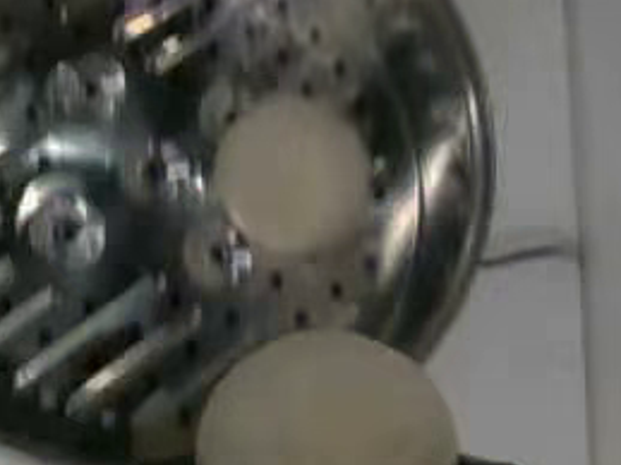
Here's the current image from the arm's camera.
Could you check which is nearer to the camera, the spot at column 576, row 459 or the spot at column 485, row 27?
That would be the spot at column 576, row 459.
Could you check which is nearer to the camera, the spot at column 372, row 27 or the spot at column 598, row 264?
That would be the spot at column 372, row 27.
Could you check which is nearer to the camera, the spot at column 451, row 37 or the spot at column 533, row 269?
That would be the spot at column 451, row 37.
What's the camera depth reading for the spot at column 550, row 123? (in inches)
It's 25.6 inches away.
